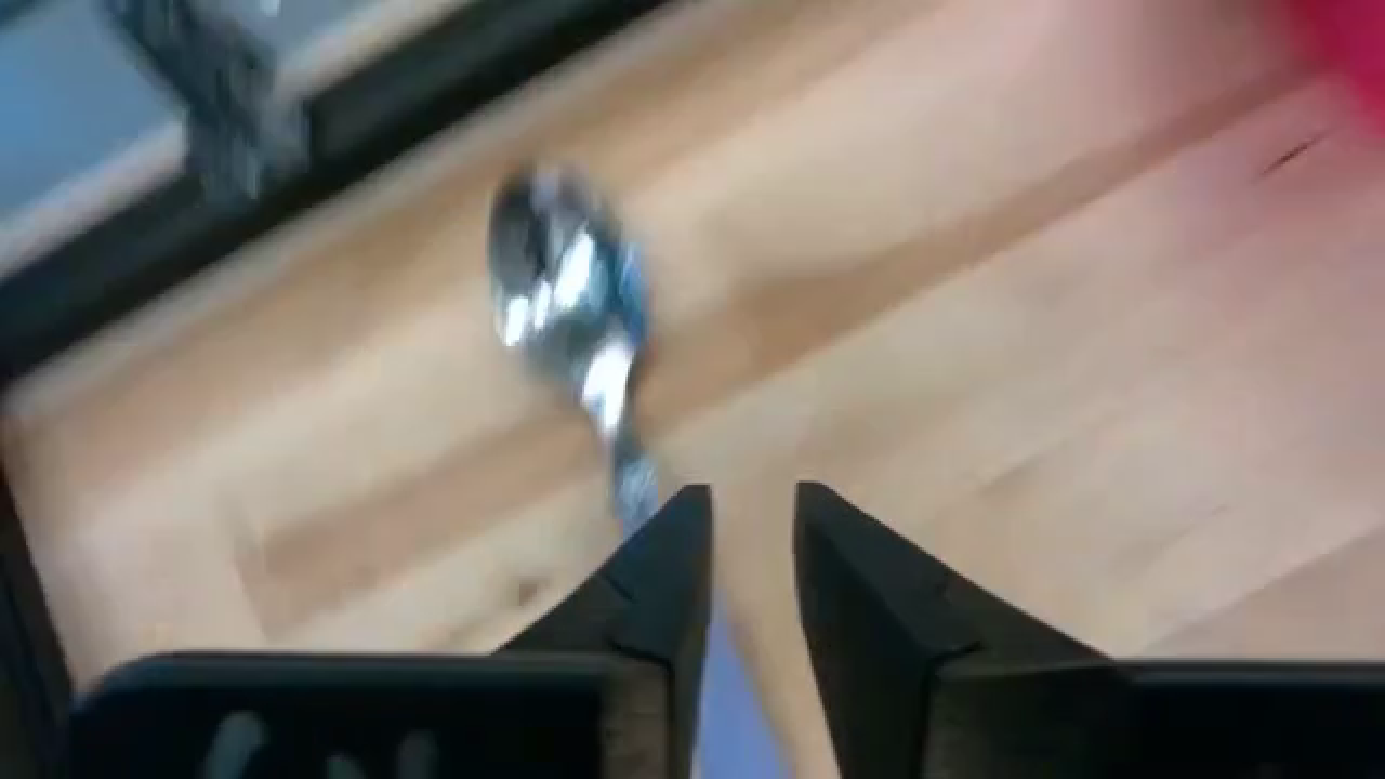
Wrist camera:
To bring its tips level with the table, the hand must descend 5.5 cm.
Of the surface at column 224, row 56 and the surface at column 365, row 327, the surface at column 224, row 56 is higher.
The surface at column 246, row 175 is 1.9 cm above the table.
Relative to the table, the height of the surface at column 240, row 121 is 1.9 cm.
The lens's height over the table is 16.6 cm.
